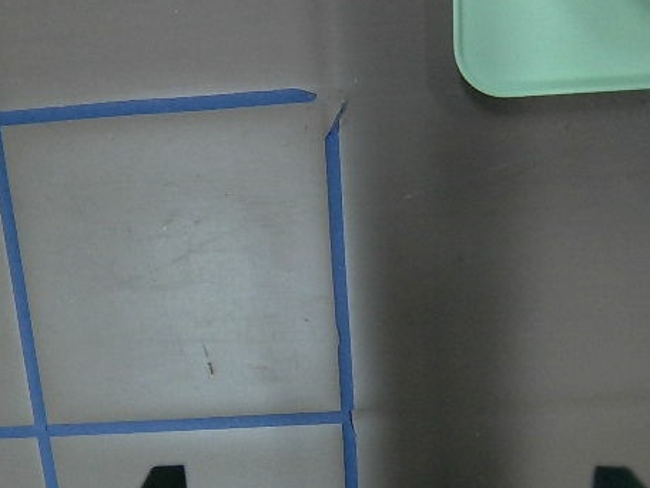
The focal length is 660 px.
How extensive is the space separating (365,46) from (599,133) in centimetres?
17.3

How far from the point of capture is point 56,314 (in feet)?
1.622

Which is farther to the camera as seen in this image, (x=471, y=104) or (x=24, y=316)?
(x=24, y=316)

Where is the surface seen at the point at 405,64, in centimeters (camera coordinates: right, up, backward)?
(5.5, 12.3, -45.7)

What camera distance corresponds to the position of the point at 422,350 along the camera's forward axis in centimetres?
49.0

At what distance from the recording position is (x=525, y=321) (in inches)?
19.04

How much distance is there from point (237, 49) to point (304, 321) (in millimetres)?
199

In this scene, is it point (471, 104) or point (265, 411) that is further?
point (265, 411)

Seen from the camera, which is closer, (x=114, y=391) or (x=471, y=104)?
(x=471, y=104)

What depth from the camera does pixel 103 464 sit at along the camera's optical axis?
514 mm

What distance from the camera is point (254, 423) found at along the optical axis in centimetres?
50.4

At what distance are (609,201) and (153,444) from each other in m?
0.385

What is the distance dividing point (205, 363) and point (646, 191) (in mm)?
342

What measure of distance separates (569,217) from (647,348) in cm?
11.6

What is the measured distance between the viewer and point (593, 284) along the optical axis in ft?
1.566

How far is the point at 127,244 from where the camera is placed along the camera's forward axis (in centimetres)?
48.4

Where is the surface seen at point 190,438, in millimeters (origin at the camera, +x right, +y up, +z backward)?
(-105, -151, -507)

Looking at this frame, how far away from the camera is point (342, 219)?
476 millimetres

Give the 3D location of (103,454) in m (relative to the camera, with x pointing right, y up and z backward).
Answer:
(-0.174, -0.165, -0.512)

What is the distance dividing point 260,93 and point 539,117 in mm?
195

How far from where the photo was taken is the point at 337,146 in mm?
468
